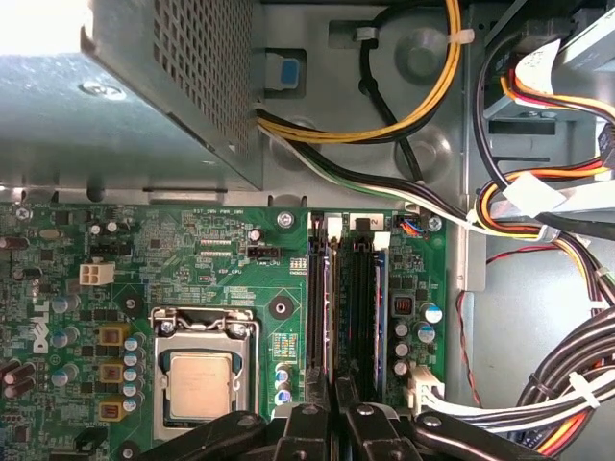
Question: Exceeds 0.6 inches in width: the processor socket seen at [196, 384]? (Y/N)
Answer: Y

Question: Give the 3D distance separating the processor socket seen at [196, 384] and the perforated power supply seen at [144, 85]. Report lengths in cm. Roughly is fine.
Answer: 16 centimeters

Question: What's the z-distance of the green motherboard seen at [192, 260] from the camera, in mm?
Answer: 189 millimeters

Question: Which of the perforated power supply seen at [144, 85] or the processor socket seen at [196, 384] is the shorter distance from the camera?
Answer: the perforated power supply

